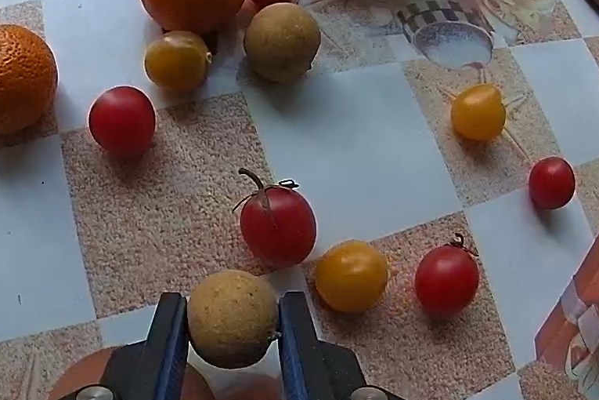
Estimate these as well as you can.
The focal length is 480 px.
the red tomato at <121, 115> measured width:
21 millimeters.
the round tan-brown fruit at <230, 306> camera distance:
107 millimeters.
